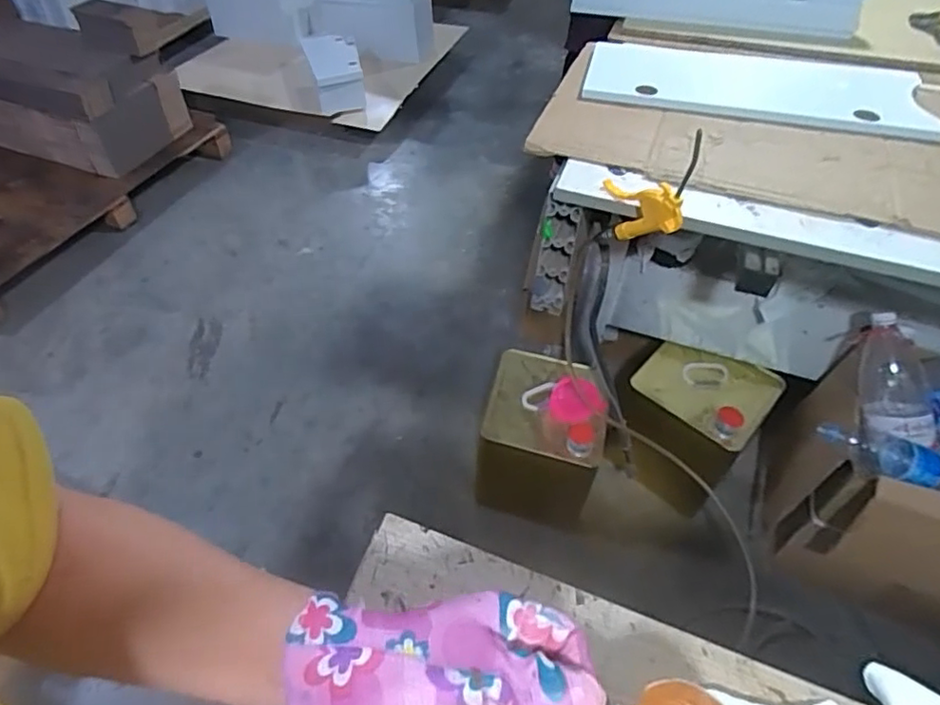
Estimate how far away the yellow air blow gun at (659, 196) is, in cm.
69.2
